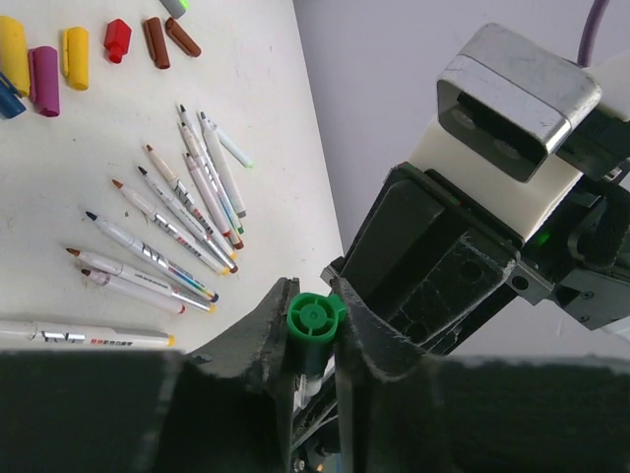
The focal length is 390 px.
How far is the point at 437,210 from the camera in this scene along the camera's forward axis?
14.6 centimetres

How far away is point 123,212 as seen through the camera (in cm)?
27.3

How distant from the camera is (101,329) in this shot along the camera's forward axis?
0.754 ft

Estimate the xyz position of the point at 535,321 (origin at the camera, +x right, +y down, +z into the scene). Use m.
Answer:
(0.382, 0.141, 0.665)

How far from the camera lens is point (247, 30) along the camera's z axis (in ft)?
1.730

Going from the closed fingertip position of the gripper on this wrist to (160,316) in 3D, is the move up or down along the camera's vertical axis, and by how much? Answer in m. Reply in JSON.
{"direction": "down", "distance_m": 0.039}

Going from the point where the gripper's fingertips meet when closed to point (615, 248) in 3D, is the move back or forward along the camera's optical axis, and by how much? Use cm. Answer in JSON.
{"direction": "forward", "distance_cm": 4.7}

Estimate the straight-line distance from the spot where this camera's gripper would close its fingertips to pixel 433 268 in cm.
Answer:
4.6

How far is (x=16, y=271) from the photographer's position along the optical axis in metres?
0.200

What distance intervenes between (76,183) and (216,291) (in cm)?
15.1

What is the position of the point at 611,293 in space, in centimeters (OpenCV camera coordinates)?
(16.4, 2.9, 21.1)

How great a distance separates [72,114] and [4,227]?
0.090 meters

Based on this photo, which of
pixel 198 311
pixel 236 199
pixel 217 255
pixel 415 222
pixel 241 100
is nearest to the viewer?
pixel 415 222

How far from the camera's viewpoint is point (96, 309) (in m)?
0.239

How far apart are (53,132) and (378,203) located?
0.208 m

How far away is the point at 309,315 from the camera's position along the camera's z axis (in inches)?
3.72

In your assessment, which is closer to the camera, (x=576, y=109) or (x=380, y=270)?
(x=576, y=109)

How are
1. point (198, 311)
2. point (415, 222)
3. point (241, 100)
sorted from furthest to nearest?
point (241, 100) > point (198, 311) > point (415, 222)

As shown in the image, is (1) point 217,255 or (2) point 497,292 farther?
(1) point 217,255

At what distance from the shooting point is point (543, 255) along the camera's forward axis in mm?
217

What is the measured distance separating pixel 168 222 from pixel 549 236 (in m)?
0.261

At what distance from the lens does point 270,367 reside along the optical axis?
68mm

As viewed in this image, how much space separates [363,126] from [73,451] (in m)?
0.773

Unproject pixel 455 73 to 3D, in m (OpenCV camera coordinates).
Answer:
(0.042, -0.050, 0.115)

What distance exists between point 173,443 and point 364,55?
81.6 centimetres

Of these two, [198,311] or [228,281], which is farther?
[228,281]

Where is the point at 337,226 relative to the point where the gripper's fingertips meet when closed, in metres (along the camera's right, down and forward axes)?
(0.041, -0.045, 0.582)
